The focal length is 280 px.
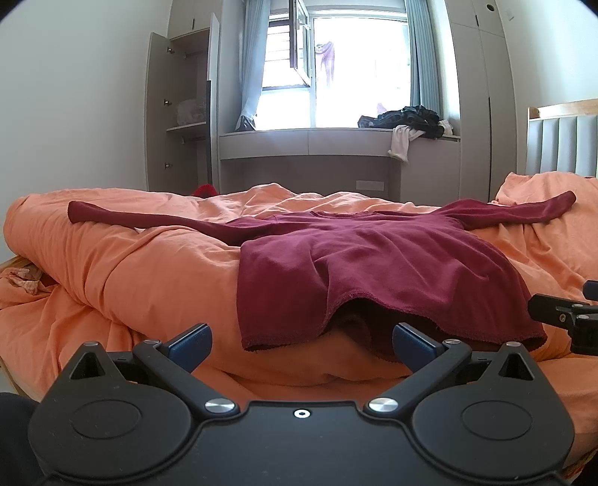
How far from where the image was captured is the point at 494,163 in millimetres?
1689

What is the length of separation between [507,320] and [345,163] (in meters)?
2.29

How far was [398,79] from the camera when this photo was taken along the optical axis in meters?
2.24

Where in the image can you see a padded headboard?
(561, 141)

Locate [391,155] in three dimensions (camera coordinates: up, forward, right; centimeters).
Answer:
(70.5, 175.8, 60.4)

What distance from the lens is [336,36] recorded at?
2214 millimetres

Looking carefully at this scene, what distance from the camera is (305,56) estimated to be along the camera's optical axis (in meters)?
2.15

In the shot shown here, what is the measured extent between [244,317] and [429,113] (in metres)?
2.13

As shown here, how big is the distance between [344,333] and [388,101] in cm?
274.6

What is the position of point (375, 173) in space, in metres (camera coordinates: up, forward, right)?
(0.749, 2.343, 0.642)

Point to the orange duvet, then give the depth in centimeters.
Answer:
(150, 277), 31.0 centimeters

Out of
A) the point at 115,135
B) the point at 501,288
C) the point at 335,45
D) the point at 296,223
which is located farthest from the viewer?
the point at 335,45

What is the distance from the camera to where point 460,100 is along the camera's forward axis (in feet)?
5.20

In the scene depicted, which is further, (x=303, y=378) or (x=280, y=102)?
(x=280, y=102)

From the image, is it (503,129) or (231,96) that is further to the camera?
(231,96)

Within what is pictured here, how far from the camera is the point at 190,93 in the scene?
2.17m

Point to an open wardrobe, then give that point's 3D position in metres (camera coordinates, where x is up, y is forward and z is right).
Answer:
(180,111), at (1.278, 2.030, -1.073)

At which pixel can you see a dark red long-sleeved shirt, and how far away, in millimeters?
[374,262], 301 millimeters

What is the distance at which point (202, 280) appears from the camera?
11.41 inches

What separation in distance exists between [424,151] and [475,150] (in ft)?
1.43

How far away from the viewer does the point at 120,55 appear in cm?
125.8
